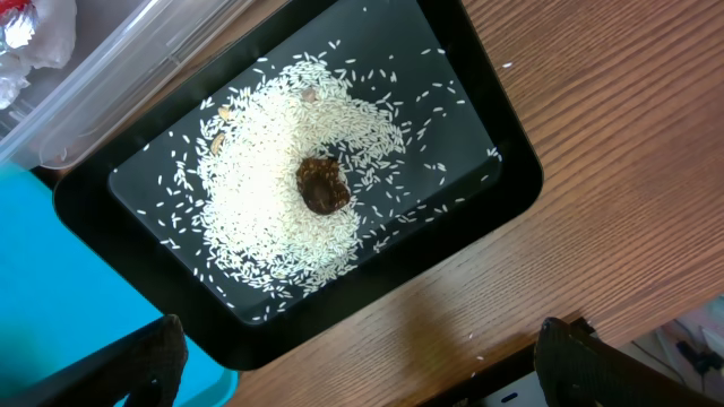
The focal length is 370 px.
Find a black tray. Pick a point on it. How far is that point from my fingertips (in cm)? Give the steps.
Where the fingertips would meet: pixel (358, 336), depth ≈ 9.5 cm
Black tray: pixel (499, 182), depth ≈ 28.1 cm
Forward = object depth − fingertip depth = 28.1 − 9.5 = 18.6 cm
Right of the fingertips ≈ 10.8 cm
Down from the fingertips ≈ -5.0 cm
Straight-line distance = √(forward² + right² + down²) = √(18.6² + 10.8² + (-5.0)²) = 22.1 cm
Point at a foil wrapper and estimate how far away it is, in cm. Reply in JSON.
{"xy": [26, 26], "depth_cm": 16.1}
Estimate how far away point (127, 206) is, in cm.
26.8
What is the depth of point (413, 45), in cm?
24.3
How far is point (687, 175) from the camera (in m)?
0.295
